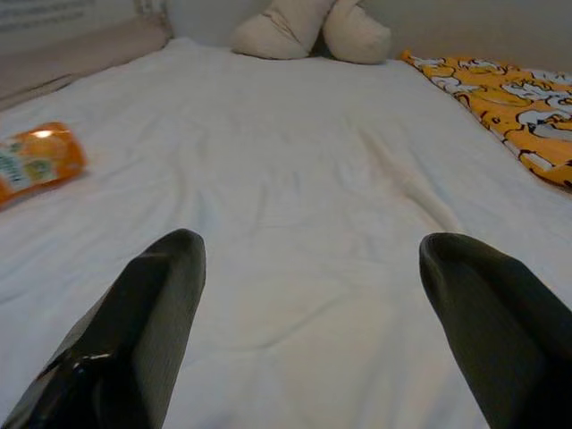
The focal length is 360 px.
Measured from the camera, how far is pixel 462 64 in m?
1.065

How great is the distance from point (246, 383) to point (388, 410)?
0.088 m

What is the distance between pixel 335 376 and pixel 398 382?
4.0 cm

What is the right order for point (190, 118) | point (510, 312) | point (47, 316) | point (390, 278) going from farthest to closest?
point (190, 118), point (390, 278), point (47, 316), point (510, 312)

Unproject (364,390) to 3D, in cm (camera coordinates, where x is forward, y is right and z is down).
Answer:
(22.4, 4.8, 11.1)

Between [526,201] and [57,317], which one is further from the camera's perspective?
[526,201]

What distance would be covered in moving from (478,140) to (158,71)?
0.691 m

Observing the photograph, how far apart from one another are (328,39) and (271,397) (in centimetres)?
105.7

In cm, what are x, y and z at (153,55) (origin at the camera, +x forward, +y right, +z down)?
(94.3, -35.5, -41.4)

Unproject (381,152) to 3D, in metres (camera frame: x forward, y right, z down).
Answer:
(0.512, 0.133, -0.086)

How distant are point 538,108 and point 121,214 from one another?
0.801m

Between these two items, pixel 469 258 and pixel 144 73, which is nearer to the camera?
pixel 469 258

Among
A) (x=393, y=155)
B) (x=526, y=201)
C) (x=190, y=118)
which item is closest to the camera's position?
(x=526, y=201)

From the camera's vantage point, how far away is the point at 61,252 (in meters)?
0.290

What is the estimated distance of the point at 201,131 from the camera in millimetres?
529

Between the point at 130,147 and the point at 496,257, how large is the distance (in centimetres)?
46.9

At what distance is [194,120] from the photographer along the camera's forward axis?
0.565 metres

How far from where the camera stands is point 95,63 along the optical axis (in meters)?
0.813

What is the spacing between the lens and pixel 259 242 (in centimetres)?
32.3

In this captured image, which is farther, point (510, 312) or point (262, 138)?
point (262, 138)

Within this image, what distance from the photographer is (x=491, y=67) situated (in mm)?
1048

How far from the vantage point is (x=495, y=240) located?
0.352 meters

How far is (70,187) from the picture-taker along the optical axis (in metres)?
0.368
